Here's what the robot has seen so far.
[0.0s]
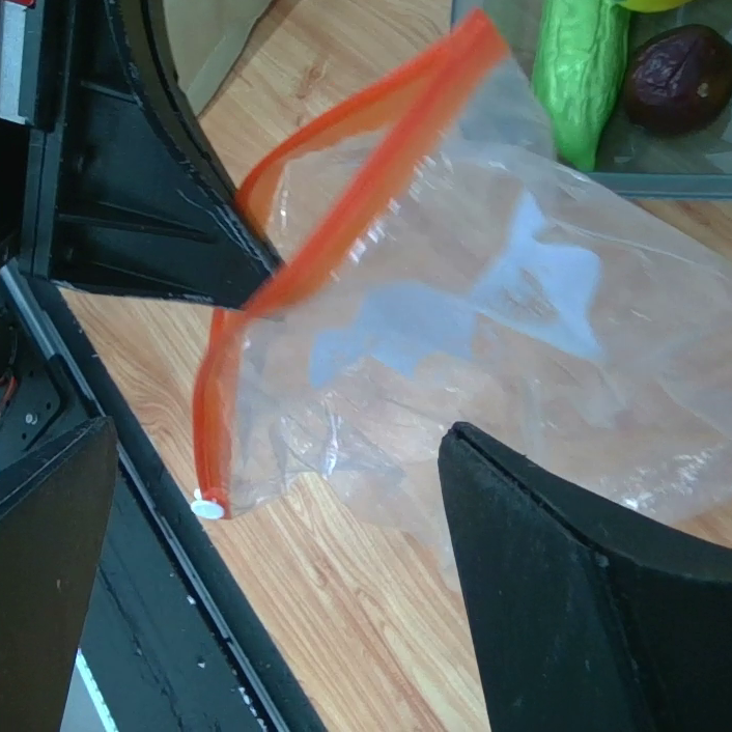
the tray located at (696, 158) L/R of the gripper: right
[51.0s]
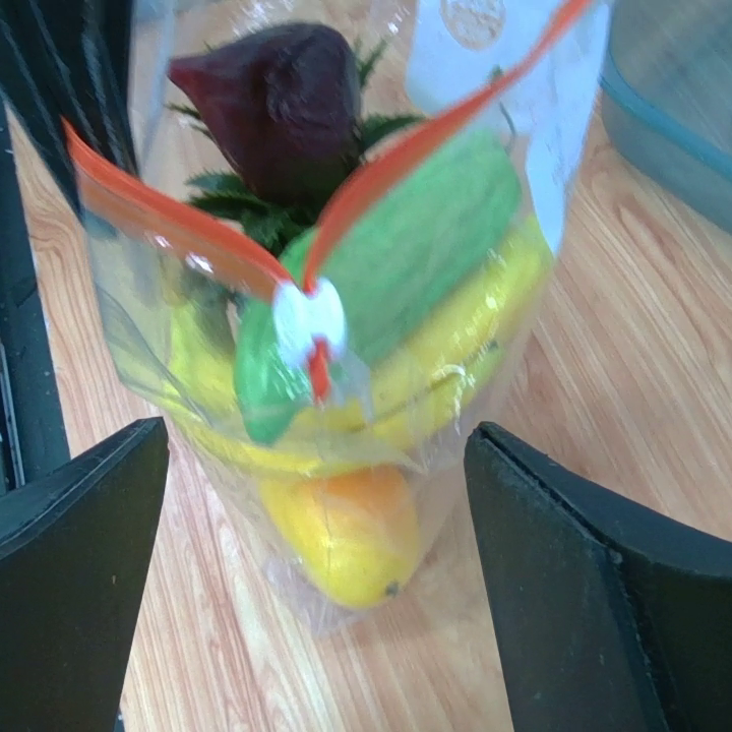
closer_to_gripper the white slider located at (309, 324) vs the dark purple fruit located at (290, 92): white slider
